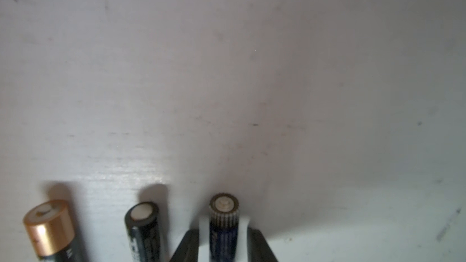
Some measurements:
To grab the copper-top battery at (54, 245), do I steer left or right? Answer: left
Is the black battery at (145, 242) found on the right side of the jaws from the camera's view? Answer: No
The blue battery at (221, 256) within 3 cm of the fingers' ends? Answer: Yes
